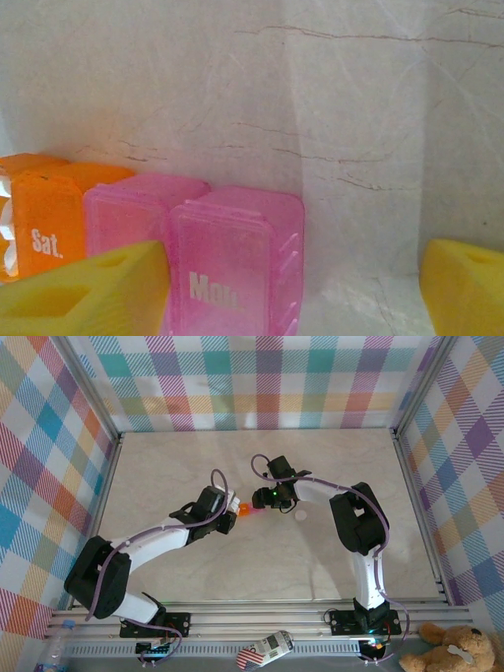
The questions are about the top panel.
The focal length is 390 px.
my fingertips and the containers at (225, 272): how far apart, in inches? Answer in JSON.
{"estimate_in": 0.7}

